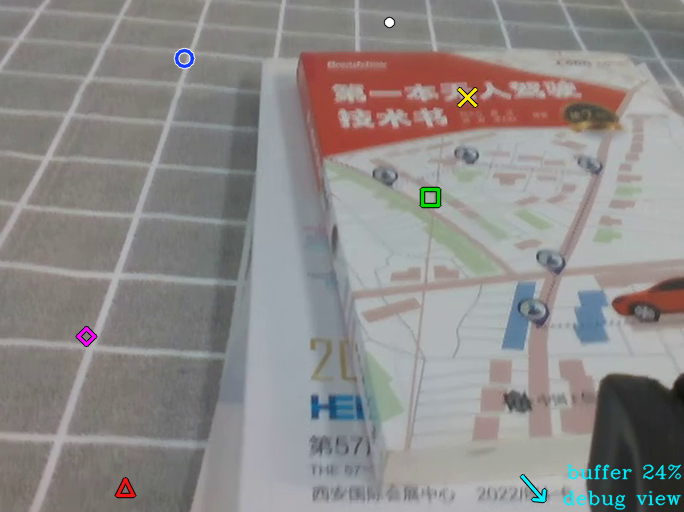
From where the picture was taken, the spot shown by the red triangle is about 249 millimetres away.
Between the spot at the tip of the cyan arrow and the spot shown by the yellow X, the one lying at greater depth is the spot shown by the yellow X.
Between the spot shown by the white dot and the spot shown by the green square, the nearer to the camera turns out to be the spot shown by the green square.
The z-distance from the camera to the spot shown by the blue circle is 461 millimetres.
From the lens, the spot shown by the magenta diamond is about 295 millimetres away.
